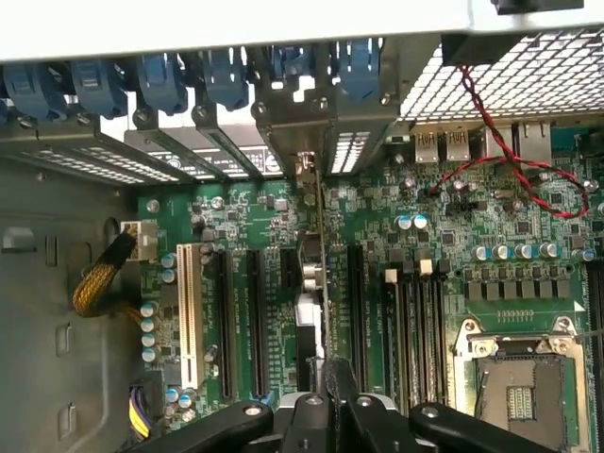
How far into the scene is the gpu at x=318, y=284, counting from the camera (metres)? About 0.177 metres from the camera.
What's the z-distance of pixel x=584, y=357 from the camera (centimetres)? 22.1 centimetres from the camera.
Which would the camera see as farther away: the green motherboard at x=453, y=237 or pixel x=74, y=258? The green motherboard at x=453, y=237 is further.
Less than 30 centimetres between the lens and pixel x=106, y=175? Yes.
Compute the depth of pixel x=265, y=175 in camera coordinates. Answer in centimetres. I'd say 23.0 centimetres.
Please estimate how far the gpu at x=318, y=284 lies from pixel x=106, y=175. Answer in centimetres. Somewhere around 12.2 centimetres.
